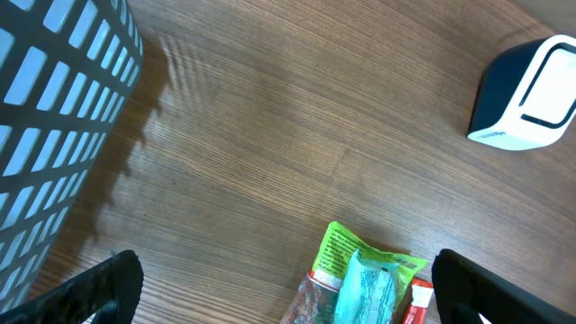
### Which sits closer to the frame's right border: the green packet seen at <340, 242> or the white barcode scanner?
the white barcode scanner

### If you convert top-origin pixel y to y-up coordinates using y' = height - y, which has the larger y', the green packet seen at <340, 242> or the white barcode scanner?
the white barcode scanner

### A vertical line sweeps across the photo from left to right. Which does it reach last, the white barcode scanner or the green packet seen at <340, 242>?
the white barcode scanner

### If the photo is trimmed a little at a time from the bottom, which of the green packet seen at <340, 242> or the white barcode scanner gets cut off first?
the green packet

